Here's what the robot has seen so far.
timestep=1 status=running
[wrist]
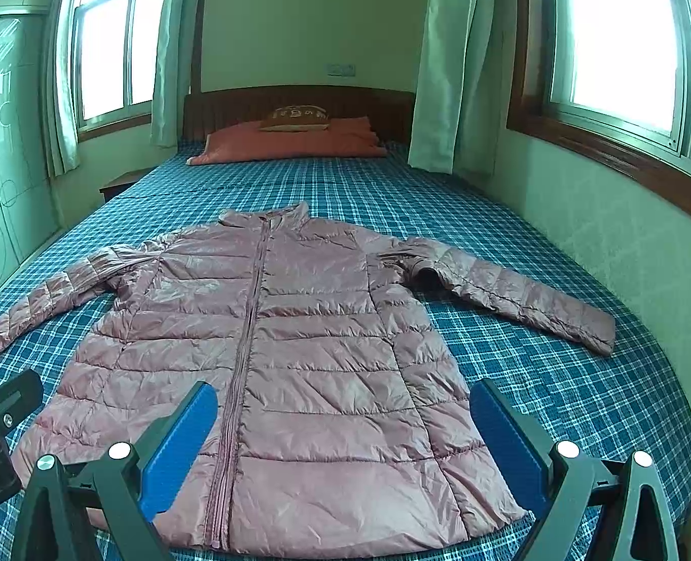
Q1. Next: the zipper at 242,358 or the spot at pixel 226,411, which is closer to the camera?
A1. Comparing the zipper at 242,358 with the spot at pixel 226,411, the nearer to the camera is the spot at pixel 226,411.

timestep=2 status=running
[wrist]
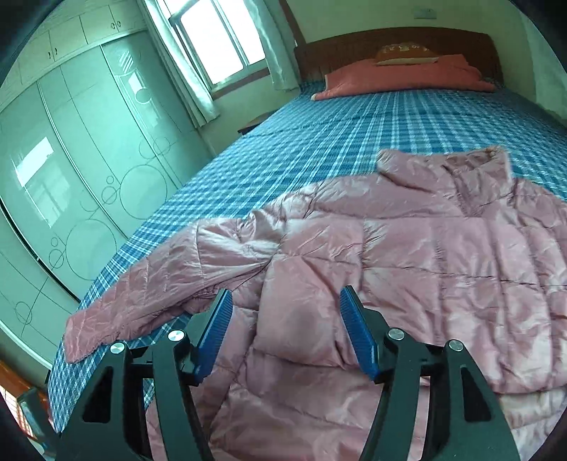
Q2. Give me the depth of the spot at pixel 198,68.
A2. From the lens, the spot at pixel 198,68 is about 1.60 m away.

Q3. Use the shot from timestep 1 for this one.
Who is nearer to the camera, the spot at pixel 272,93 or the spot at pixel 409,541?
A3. Depth-wise, of the spot at pixel 272,93 and the spot at pixel 409,541, the nearer is the spot at pixel 409,541.

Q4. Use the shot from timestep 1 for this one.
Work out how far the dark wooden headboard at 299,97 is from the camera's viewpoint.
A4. The camera's distance to the dark wooden headboard at 299,97 comes out to 1.67 m.

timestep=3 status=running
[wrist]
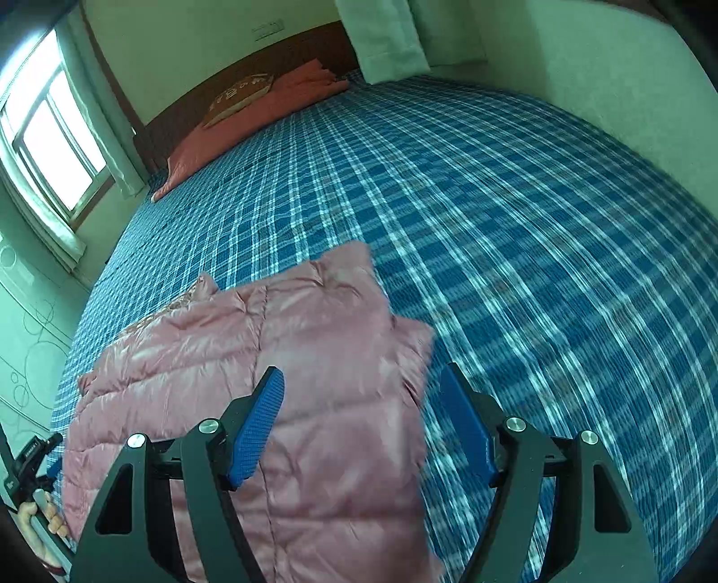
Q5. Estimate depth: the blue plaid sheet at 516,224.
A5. From the lens, the blue plaid sheet at 516,224 is about 0.22 m away.

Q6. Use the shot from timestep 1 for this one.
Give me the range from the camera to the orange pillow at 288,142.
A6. The distance between the lens and the orange pillow at 288,142 is 1.41 m.

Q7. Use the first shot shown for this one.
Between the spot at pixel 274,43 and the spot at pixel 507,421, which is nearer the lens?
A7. Between the spot at pixel 507,421 and the spot at pixel 274,43, the one more in the foreground is the spot at pixel 507,421.

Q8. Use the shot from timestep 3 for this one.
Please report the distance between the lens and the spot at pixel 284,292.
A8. Seen from the camera, the spot at pixel 284,292 lies at a depth of 0.24 m.

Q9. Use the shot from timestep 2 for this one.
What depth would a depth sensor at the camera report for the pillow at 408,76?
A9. The camera's distance to the pillow at 408,76 comes out to 0.71 m.

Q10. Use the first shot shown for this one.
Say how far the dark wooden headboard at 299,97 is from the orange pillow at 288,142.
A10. The distance from the dark wooden headboard at 299,97 to the orange pillow at 288,142 is 0.52 m.

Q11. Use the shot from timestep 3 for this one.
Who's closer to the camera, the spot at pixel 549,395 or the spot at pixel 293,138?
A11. Of the spot at pixel 549,395 and the spot at pixel 293,138, the shallower in depth is the spot at pixel 549,395.

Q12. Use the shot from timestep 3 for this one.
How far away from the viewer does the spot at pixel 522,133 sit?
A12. The z-distance from the camera to the spot at pixel 522,133 is 0.31 m.

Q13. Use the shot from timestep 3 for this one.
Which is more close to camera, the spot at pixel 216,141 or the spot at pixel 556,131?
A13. Out of the spot at pixel 216,141 and the spot at pixel 556,131, closest to the camera is the spot at pixel 556,131.

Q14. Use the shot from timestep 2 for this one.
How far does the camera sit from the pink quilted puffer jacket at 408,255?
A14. By my estimate, the pink quilted puffer jacket at 408,255 is 0.17 m from the camera.

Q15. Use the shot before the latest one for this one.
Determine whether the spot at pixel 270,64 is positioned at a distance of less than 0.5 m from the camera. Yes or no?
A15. no

